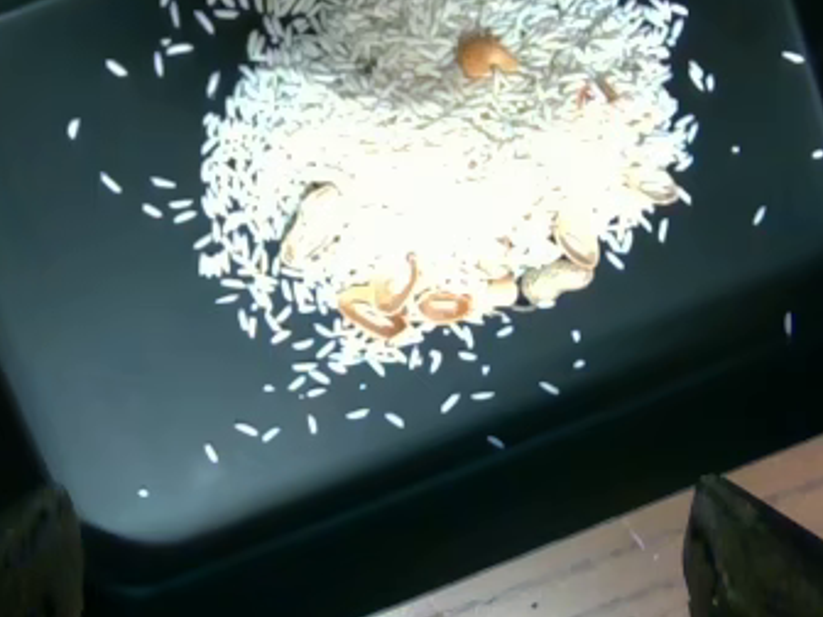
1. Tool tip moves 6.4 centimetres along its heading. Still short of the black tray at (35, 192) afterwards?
yes
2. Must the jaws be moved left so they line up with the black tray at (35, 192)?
yes
